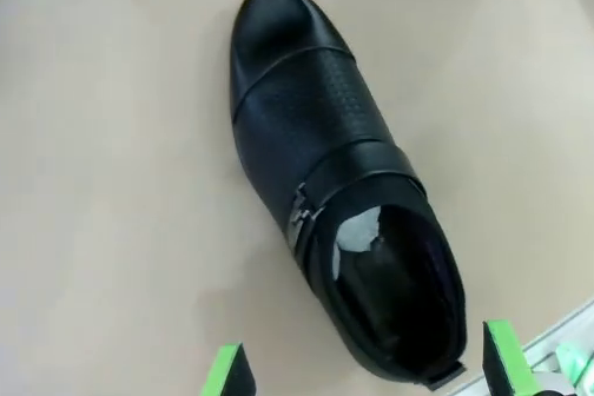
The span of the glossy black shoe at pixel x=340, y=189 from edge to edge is 8.1 cm.
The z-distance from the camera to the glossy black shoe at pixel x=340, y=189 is 21.4 cm.
